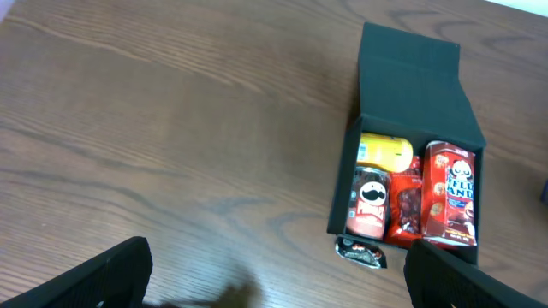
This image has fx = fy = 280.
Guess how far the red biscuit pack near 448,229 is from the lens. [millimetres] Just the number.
382
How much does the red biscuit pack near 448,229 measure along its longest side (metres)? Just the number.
0.149
